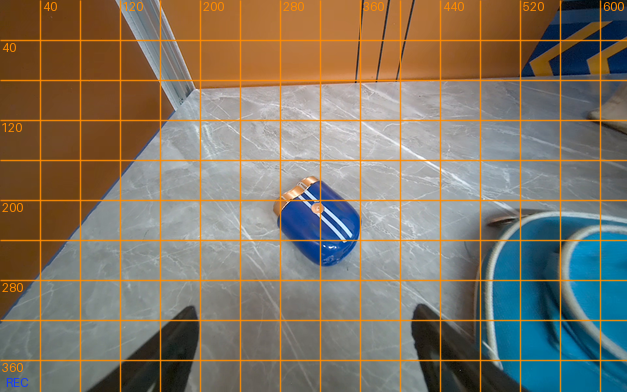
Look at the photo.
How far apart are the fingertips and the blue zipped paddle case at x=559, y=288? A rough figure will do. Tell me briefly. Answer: Something like 134 millimetres.
